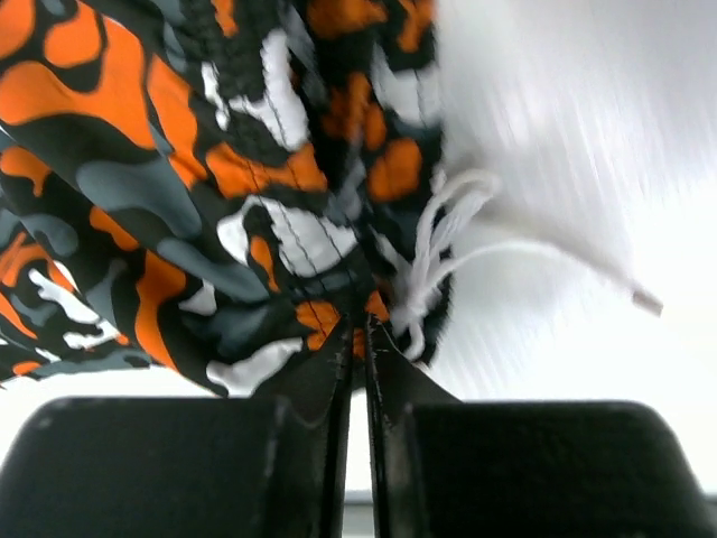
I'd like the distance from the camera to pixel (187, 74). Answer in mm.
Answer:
133 millimeters
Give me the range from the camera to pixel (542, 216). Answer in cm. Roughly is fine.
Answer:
14 centimeters
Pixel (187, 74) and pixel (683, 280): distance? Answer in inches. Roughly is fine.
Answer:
7 inches
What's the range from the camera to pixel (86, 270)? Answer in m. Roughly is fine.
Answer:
0.17 meters
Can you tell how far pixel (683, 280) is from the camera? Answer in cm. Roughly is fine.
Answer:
13 centimeters
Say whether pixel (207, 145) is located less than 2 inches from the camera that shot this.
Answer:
no
